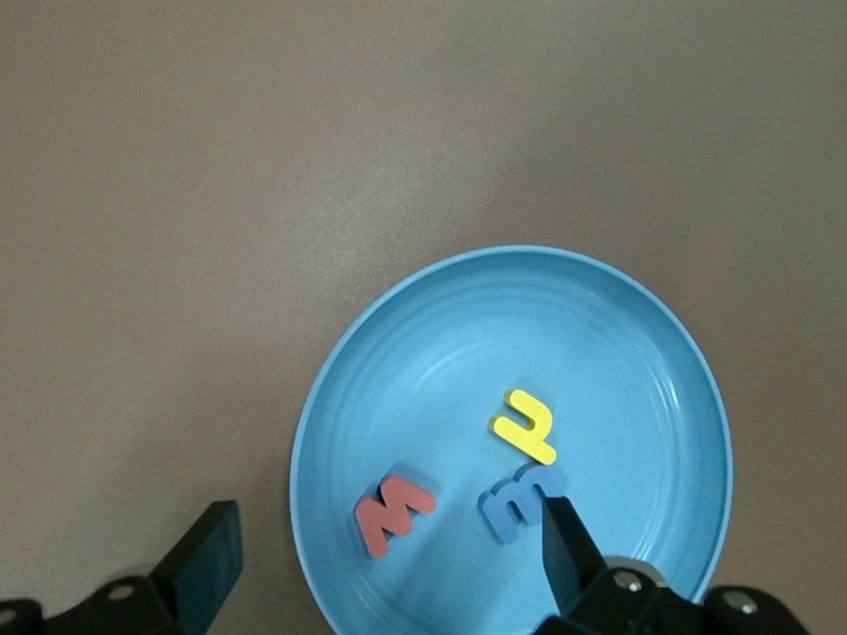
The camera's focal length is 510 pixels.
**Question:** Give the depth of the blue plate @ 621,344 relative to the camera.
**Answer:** 244 mm

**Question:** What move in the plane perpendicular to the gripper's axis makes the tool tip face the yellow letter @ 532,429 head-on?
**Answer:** right by 60 mm, up by 2 mm

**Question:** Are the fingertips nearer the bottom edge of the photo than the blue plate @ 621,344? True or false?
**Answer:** true

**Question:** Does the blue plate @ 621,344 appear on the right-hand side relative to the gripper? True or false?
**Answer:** true

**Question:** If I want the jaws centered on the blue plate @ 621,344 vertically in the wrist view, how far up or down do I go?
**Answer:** up by 38 mm

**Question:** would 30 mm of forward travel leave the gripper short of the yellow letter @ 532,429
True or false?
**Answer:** true

